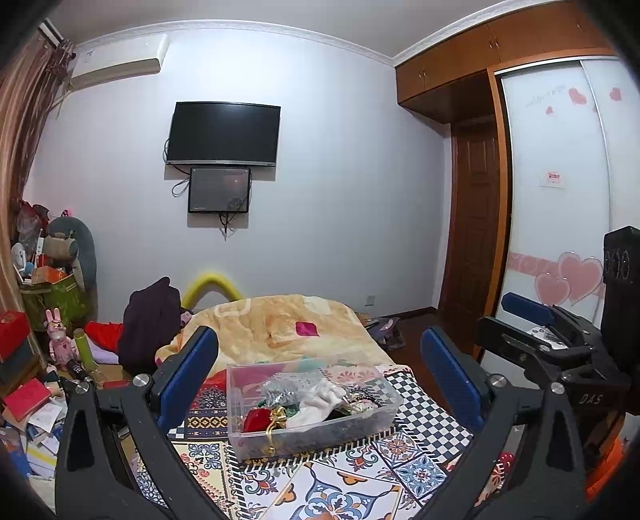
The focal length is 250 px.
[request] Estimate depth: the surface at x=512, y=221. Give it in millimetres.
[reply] ~1086 millimetres
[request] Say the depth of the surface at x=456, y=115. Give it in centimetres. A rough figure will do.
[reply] ~182 centimetres
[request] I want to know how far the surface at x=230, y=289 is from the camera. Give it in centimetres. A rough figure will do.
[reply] ~160 centimetres
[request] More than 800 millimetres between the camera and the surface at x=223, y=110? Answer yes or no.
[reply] Yes
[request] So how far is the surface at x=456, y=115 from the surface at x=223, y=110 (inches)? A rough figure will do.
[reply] ~81 inches
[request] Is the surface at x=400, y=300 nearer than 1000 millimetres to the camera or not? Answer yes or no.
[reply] No
